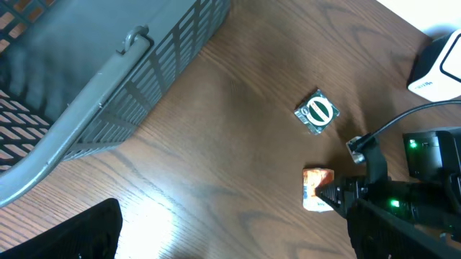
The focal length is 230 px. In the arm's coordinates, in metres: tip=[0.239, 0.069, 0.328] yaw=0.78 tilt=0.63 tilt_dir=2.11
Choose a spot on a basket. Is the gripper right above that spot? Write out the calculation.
Basket: pixel (81, 119)
Going straight down, the gripper lands at: (198, 175)
Error right in the image: about -0.093 m
Error up in the image: about 0.050 m
Image right, in the arm's axes = (cos(yaw), sin(yaw)) = (cos(0.78), sin(0.78)) = (0.711, 0.703)
Image up, in the arm's axes = (-sin(yaw), cos(yaw)) = (-0.703, 0.711)
Move = error right * image right + error up * image up = -0.093 * (0.711, 0.703) + 0.050 * (-0.703, 0.711) = (-0.101, -0.030) m
New position = tip + move = (0.239, 0.069) + (-0.101, -0.030) = (0.138, 0.039) m
Distance to move = sqrt((-0.101)^2 + (-0.030)^2) = 0.105 m
Lined up (within 0.02 m)? 0.105 >= 0.02, so no
